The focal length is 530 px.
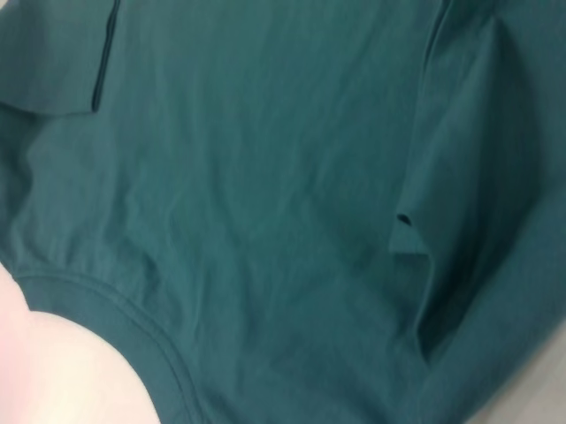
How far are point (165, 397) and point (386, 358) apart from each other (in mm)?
122

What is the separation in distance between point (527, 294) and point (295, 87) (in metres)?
0.147

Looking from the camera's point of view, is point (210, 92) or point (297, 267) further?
point (210, 92)

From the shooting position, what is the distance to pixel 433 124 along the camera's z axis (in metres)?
0.225

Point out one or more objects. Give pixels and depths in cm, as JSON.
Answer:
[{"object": "shirt", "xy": [265, 177], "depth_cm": 26.9}]

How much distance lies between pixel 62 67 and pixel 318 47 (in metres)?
0.216

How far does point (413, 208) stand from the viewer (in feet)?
0.689

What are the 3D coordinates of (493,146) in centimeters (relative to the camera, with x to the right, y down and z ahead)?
(7.9, -2.6, 20.8)

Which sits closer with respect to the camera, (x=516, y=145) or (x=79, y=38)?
(x=516, y=145)

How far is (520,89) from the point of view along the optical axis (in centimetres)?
21.0

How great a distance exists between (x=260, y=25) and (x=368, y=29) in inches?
2.70

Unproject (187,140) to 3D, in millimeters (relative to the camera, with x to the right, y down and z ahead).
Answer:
(-58, -42, 305)

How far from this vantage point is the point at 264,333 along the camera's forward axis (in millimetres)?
248

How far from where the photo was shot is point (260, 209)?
26.6 cm

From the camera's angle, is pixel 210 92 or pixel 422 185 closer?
pixel 422 185

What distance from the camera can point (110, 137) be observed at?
1.123 ft

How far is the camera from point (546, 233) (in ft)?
0.637

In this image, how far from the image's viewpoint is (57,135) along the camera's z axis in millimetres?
375
